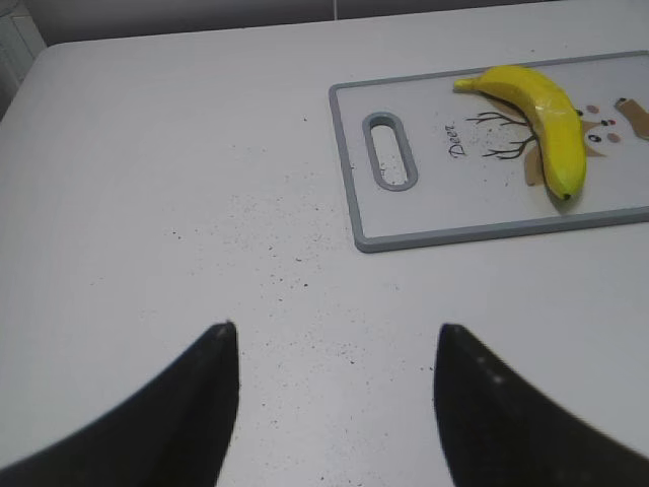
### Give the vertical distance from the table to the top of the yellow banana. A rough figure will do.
approx. 4 centimeters

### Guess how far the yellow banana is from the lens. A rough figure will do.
approx. 45 centimeters

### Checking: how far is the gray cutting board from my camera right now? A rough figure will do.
approx. 44 centimeters

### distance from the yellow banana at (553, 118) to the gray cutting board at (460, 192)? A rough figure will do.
approx. 11 centimeters

